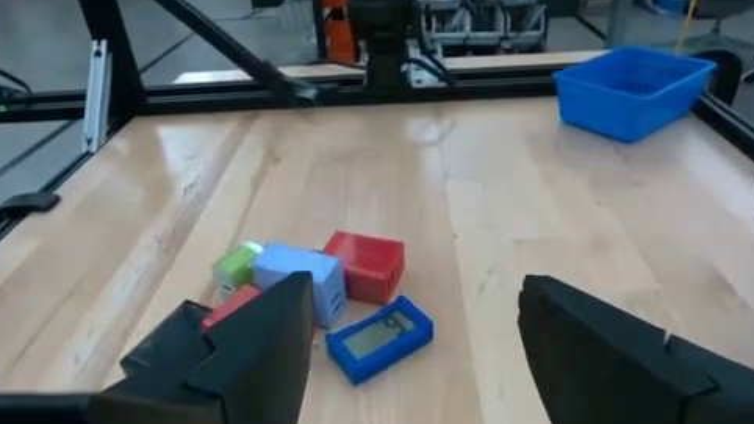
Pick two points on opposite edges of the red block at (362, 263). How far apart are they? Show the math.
True span ≈ 5.0 cm
Edge pixels: (356, 300), (367, 235)
Span in the image = sqrt((367 - 356)^2 + (300 - 235)^2) = 66 px
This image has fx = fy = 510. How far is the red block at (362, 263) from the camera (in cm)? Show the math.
Depth = focal length * true span / span in the image = 510 * 5.0 / 66 = 38.6 cm
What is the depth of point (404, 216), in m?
0.456
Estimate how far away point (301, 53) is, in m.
2.908
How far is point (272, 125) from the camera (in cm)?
64.8
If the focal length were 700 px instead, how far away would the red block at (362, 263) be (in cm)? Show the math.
Depth = focal length * true span / span in the image = 700 * 5.0 / 66 = 53.0 cm
